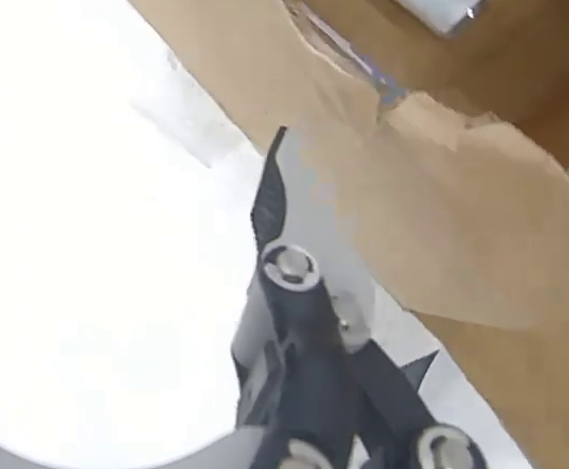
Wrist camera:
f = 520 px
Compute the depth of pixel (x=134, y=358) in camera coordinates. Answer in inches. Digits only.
16.4

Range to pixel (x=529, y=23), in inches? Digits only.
14.8

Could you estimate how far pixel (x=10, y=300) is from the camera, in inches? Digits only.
16.2

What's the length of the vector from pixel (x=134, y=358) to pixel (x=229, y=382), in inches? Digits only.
2.9

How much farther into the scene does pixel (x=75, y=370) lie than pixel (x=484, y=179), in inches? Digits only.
10.7

